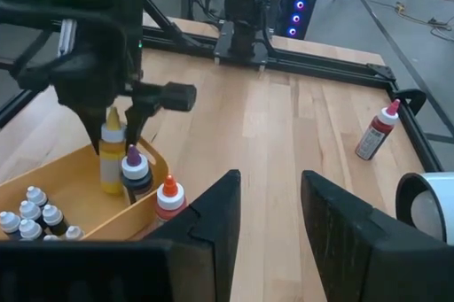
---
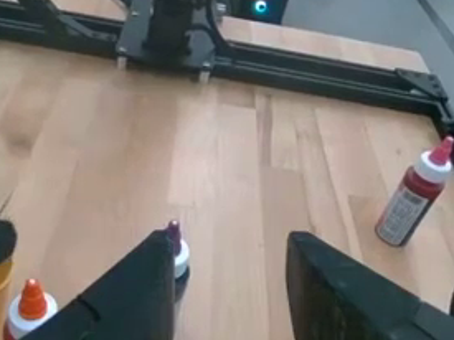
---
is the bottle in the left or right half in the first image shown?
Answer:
right
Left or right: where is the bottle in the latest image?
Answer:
right
